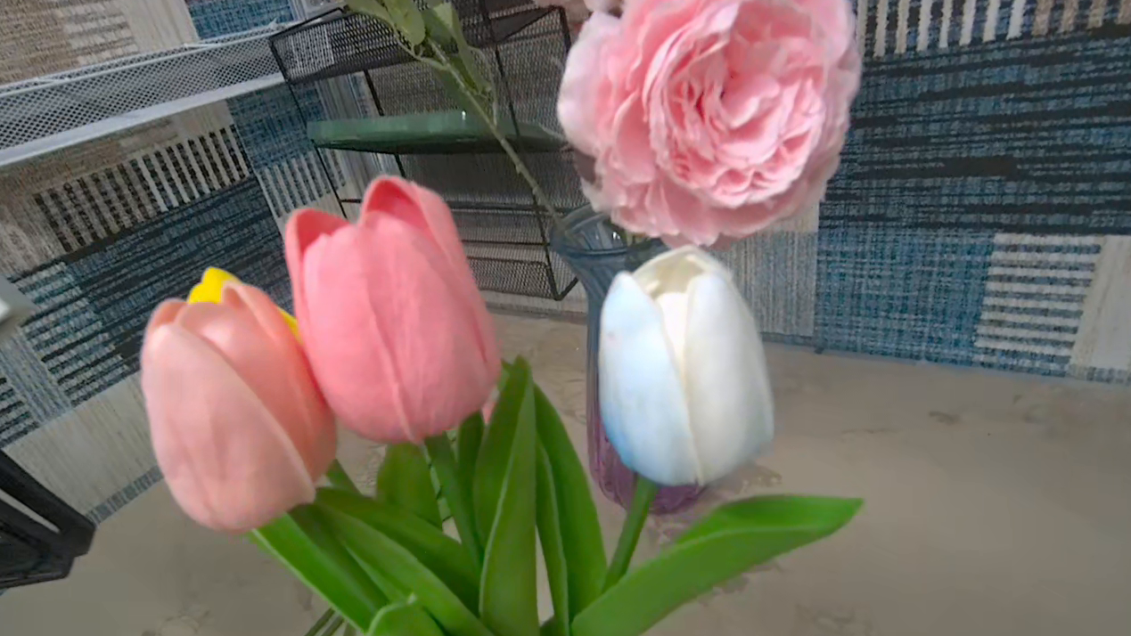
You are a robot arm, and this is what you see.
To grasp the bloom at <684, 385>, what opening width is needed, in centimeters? It measures about 3.1 centimeters.
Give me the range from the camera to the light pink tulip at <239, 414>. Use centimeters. It's roughly 10.3 centimeters from the lens.
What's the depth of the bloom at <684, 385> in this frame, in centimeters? It's about 10.9 centimeters away.
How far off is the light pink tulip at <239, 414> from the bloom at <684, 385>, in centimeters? roughly 7.8 centimeters
